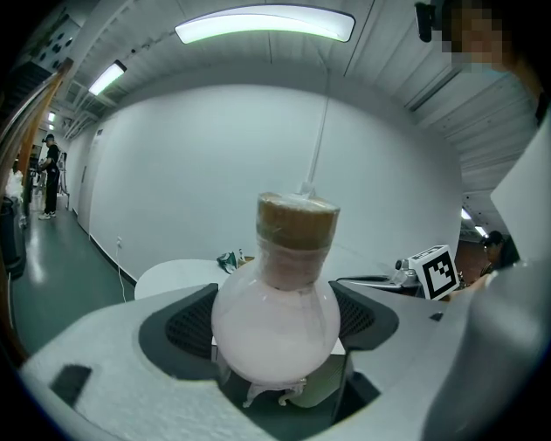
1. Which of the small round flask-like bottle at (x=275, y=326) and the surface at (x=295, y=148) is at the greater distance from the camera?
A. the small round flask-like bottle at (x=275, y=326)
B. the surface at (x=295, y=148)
B
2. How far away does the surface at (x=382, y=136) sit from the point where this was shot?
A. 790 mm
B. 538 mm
A
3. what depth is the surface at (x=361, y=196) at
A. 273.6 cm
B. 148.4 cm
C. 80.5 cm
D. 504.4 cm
C
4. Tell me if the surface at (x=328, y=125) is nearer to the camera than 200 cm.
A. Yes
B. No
A
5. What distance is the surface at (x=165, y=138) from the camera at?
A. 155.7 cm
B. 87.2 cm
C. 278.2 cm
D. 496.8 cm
B
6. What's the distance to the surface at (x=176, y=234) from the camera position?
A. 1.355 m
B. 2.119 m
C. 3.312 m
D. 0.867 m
D
